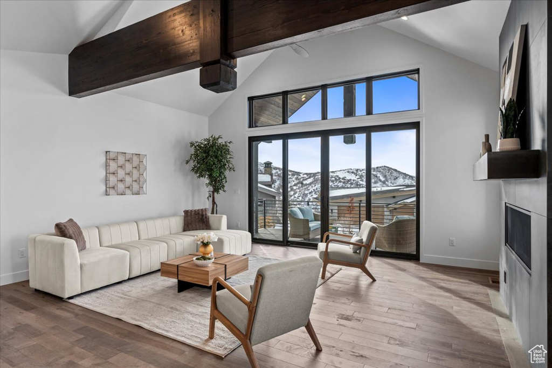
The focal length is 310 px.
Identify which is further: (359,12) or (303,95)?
(303,95)

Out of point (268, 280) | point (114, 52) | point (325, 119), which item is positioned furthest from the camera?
point (325, 119)

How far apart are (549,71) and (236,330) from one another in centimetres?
260

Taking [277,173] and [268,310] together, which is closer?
[268,310]

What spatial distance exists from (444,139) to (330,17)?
3.32 meters

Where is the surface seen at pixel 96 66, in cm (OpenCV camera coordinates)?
(-248, -163, 434)

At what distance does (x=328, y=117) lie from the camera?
6.10m

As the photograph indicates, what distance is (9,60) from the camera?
4.17 metres

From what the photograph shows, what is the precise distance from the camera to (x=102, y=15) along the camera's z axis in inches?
165

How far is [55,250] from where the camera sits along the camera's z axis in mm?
3611

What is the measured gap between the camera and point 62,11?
155 inches

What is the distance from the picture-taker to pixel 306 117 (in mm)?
6328

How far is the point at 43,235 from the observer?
387 centimetres

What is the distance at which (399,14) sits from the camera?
2434mm

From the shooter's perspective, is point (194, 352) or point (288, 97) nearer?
point (194, 352)

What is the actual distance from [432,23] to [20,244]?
250 inches

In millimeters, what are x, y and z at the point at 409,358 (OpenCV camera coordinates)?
(1005, 1311, 2355)

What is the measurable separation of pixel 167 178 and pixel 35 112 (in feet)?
8.19

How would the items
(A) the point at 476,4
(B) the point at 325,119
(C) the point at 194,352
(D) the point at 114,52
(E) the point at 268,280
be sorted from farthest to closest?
(B) the point at 325,119, (D) the point at 114,52, (A) the point at 476,4, (C) the point at 194,352, (E) the point at 268,280

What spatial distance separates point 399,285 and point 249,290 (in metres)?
2.33

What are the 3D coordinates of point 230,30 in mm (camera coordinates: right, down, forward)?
(-452, -1542, 3150)

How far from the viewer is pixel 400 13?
2.42m

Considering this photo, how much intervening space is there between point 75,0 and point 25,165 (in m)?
2.26
